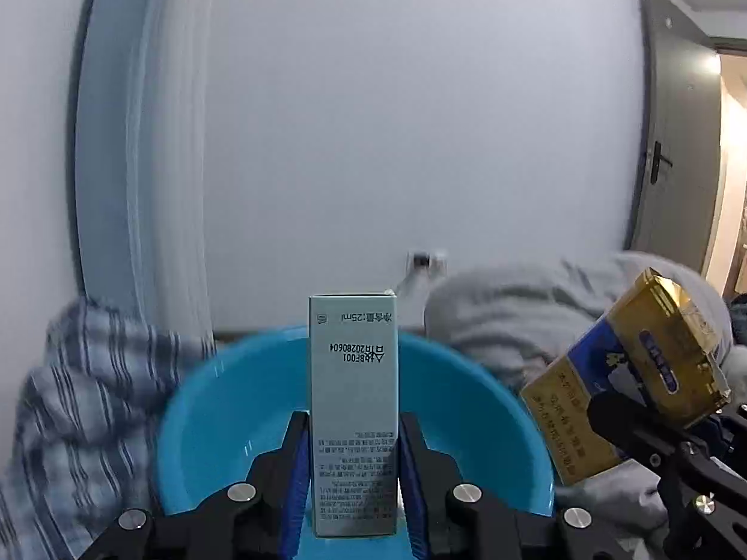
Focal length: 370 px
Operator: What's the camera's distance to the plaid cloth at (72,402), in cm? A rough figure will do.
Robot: Roughly 26 centimeters.
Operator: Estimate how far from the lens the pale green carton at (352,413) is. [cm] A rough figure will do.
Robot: It's roughly 11 centimeters from the lens.
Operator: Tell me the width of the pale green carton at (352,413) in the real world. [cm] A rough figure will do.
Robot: Maybe 3 centimeters.
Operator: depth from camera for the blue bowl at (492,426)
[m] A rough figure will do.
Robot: Estimated at 0.37 meters.
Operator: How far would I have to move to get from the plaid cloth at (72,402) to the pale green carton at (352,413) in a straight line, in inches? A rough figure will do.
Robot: About 12 inches.
